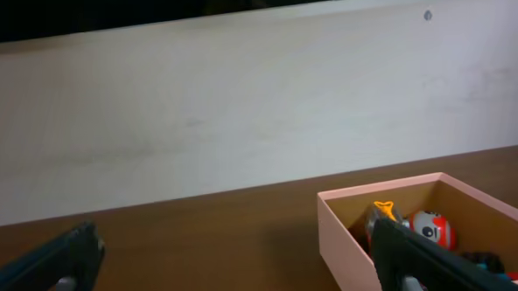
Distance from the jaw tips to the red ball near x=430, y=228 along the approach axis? 20.8 cm along the approach axis.
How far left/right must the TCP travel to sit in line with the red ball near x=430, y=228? 25.4 cm right, approximately.
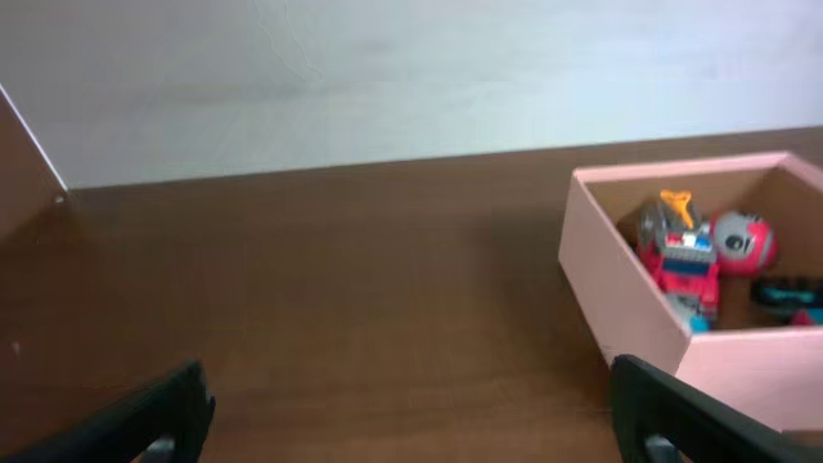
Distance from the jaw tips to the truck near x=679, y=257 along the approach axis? 20.8 cm along the approach axis.
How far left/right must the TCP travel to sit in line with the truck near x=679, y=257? 20.6 cm right, approximately.
